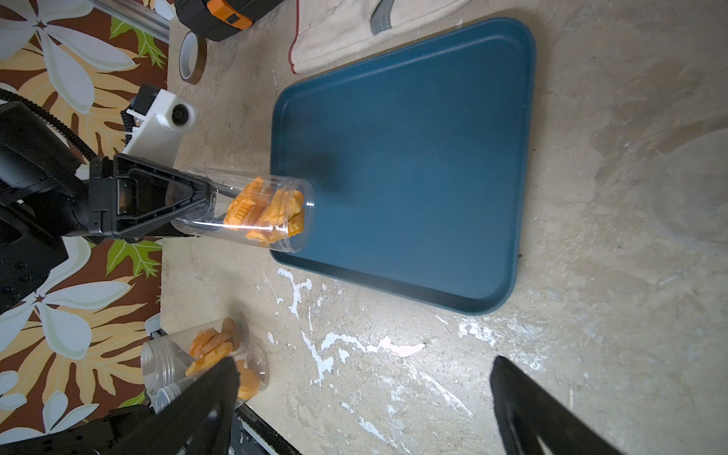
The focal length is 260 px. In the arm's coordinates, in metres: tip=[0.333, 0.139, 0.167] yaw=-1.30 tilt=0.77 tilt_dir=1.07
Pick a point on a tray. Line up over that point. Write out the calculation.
Tray: at (403, 131)
Spot straight below the gripper: (465, 297)
Error right in the picture ≈ -0.056 m
Error up in the picture ≈ 0.145 m
Picture right, in the arm's axes = (cos(yaw), sin(yaw)) = (cos(-1.30), sin(-1.30)) = (0.267, -0.964)
Picture up, in the arm's axes = (-sin(yaw), cos(yaw)) = (0.964, 0.267)
Move = error right × picture right + error up × picture up = -0.056 × (0.267, -0.964) + 0.145 × (0.964, 0.267) = (0.125, 0.093) m
New position = tip + move = (0.333, 0.139) + (0.125, 0.093) = (0.458, 0.232) m
Distance to move = √(0.125² + 0.093²) = 0.156 m
Lined up already (within 0.02 m)? 0.156 ≥ 0.02, so no
